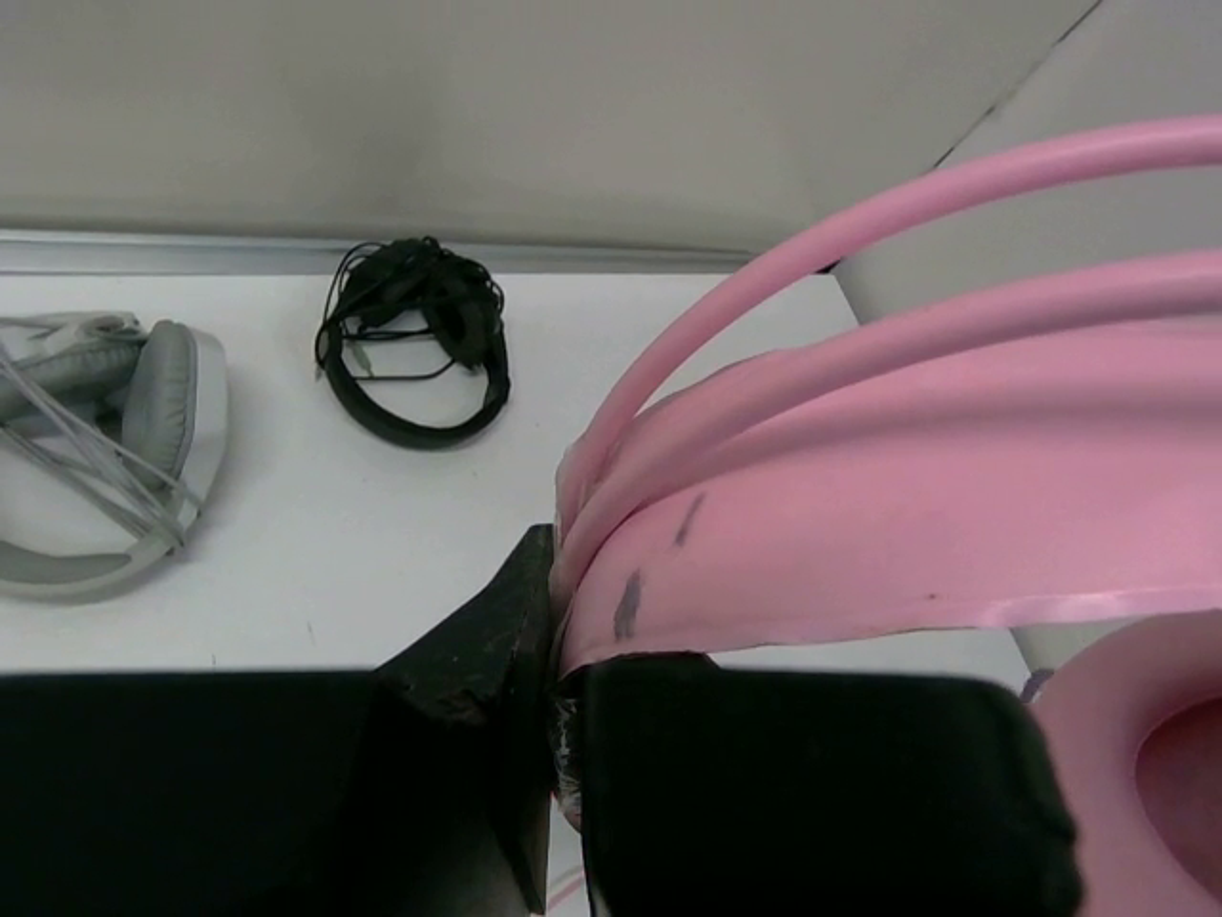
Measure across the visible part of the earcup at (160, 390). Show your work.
Physical size ≈ 9.4 cm
Endpoints: (152, 464), (169, 322)
Apparent size = √((169 − 152)² + (464 − 322)²) = 143 px
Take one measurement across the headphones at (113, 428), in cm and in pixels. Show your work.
Physical size ≈ 17.6 cm
Endpoints: (113, 314), (113, 587)
Apparent size = 587 − 314 = 273 px
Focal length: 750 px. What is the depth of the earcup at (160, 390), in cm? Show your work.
Distance from the camera = focal length × physical size / apparent size = 750 × 9.4 / 143 = 49.3 cm
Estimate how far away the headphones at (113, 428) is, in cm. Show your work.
Distance from the camera = focal length × physical size / apparent size = 750 × 17.6 / 273 = 48.4 cm
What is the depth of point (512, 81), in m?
0.60
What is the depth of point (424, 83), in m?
0.57
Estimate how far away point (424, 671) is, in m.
0.08
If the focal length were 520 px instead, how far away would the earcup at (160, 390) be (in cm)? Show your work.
Distance from the camera = focal length × physical size / apparent size = 520 × 9.4 / 143 = 34.2 cm
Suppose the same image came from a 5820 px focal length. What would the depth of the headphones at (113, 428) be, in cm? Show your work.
Distance from the camera = focal length × physical size / apparent size = 5820 × 17.6 / 273 = 375.2 cm
